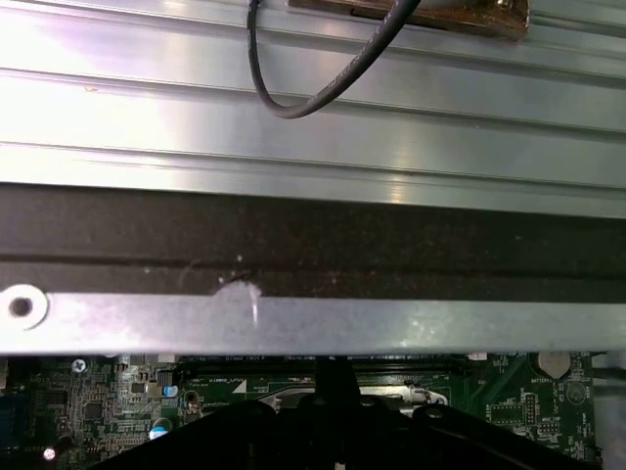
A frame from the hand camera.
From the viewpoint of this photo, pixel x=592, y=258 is 53 mm away.
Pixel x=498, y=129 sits 261 mm from the camera.
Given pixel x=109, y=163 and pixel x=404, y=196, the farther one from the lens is pixel x=404, y=196.
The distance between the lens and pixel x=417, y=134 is 250 mm.
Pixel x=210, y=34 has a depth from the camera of 229 mm.
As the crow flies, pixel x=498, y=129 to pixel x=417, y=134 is 60 mm.
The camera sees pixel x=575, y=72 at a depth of 274 mm.
